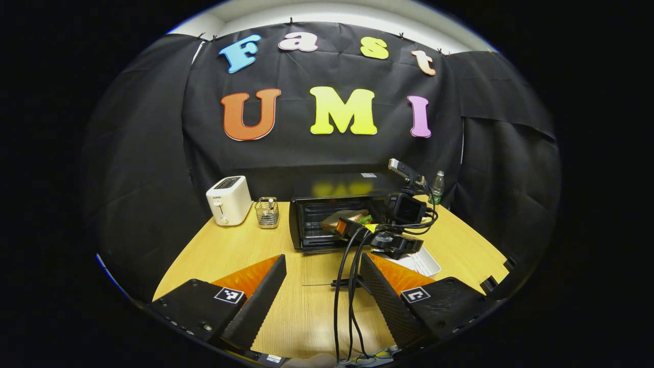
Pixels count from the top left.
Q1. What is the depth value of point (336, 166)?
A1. 0.78m

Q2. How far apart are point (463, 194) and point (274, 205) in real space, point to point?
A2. 1.15m

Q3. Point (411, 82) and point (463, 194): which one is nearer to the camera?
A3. Point (411, 82)

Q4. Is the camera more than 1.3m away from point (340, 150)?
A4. No

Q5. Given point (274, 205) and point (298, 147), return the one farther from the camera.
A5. Point (298, 147)

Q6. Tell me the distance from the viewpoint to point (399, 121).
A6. 0.74m

